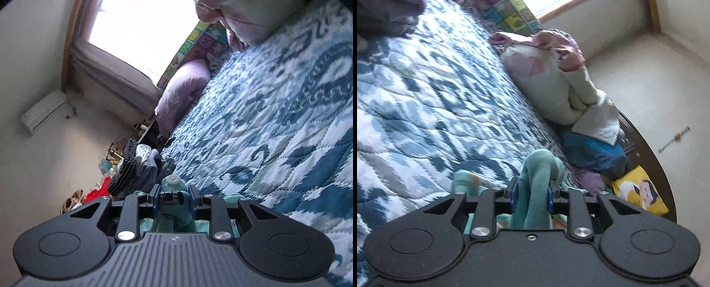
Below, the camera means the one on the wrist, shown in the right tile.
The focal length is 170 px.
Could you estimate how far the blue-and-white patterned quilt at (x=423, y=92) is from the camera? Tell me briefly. 0.200 m from the camera.
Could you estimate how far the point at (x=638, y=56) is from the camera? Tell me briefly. 1.473 m from the camera.
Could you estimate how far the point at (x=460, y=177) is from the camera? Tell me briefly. 0.181 m from the camera.
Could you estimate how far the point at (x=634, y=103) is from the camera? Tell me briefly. 1.345 m from the camera.
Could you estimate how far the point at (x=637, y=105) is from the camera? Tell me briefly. 1.322 m from the camera.
